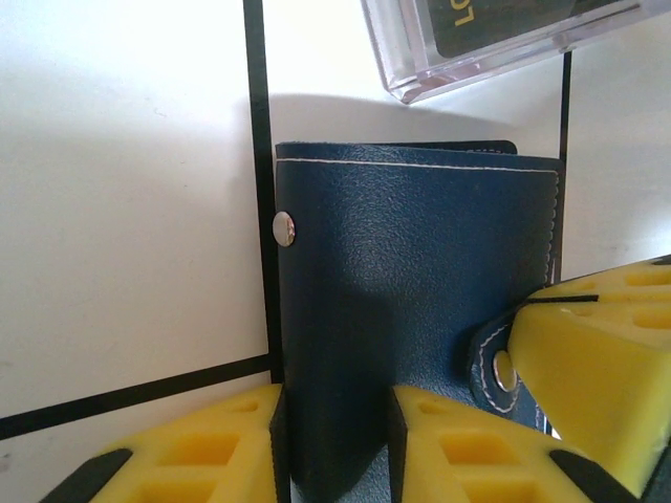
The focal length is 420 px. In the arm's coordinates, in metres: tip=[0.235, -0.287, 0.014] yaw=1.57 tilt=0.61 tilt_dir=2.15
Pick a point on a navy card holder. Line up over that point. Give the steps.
Navy card holder: pixel (408, 292)
Going straight down, the gripper lands at: (339, 404)
Gap right in the image ≈ 0.009 m
Gap up in the image ≈ 0.028 m
Image right, in the arm's axes = (cos(yaw), sin(yaw)) = (cos(1.57), sin(1.57)) = (0.001, 1.000)
Image up, in the arm's axes = (-sin(yaw), cos(yaw)) = (-1.000, 0.001)
Move = gap right · image right + gap up · image up = 0.009 · (0.001, 1.000) + 0.028 · (-1.000, 0.001) = (-0.028, 0.009) m
Target = tip + move = (0.235, -0.287) + (-0.028, 0.009) = (0.207, -0.278) m
Distance to move = √((-0.028)² + 0.009²) = 0.029 m
Already lined up (within 0.02 m)? 0.029 ≥ 0.02, so no
